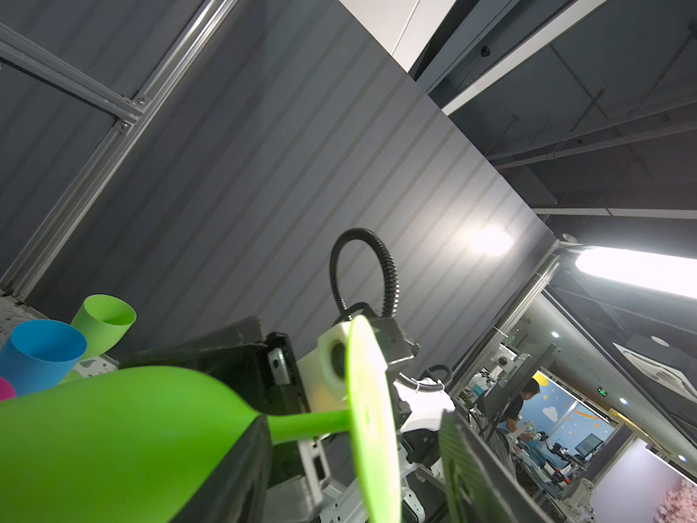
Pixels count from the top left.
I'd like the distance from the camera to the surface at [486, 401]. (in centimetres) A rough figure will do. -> Roughly 79 cm from the viewpoint.
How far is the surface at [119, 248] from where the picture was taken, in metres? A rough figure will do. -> 0.70 m.
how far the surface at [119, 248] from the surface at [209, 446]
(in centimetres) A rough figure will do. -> The distance is about 78 cm.
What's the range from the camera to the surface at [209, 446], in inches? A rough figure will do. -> Somewhere near 4 in.
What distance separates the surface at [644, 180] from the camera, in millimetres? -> The surface at [644, 180] sits about 2632 mm away.
